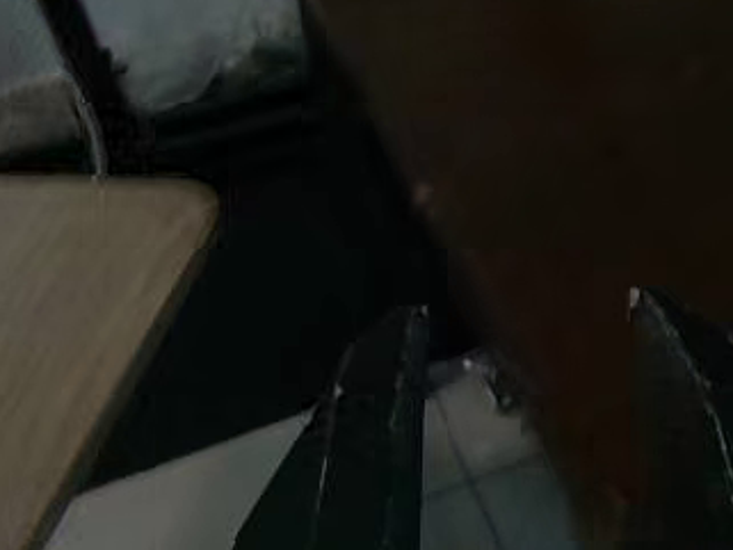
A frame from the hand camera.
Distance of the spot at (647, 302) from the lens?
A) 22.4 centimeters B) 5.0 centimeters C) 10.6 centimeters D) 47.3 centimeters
C) 10.6 centimeters

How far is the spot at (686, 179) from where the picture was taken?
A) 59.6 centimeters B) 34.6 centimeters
B) 34.6 centimeters

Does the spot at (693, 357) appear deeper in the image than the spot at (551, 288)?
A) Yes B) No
B) No

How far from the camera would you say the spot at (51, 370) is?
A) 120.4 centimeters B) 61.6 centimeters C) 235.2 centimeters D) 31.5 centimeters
D) 31.5 centimeters

